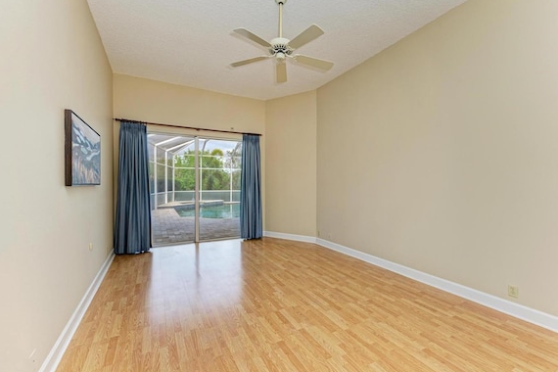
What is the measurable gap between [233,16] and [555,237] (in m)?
3.90

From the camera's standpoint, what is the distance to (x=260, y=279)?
3415mm

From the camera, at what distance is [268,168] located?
5986mm

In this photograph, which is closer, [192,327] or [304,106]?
[192,327]

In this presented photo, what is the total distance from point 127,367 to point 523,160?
375cm

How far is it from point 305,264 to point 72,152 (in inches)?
127

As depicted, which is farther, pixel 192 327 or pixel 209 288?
pixel 209 288

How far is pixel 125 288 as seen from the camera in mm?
3151

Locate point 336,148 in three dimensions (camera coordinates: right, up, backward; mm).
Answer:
(1100, 724, -4806)

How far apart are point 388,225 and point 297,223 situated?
2216 mm

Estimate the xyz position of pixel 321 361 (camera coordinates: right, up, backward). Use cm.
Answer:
(31, -127, -186)

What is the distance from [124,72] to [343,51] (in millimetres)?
3829

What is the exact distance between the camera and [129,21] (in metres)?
3.04

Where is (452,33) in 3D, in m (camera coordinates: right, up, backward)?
(2.02, 1.77, -2.86)

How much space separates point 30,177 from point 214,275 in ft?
8.14

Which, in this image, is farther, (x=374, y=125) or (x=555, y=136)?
(x=374, y=125)

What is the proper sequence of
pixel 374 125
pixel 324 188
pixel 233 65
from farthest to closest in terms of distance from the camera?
pixel 324 188 > pixel 374 125 > pixel 233 65

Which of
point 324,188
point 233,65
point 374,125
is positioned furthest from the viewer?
point 324,188

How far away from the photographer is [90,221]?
296 centimetres

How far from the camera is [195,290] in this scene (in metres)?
3.11

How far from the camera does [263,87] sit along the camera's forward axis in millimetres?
5128

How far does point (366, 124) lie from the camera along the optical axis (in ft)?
13.6

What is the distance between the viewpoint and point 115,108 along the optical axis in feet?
15.1
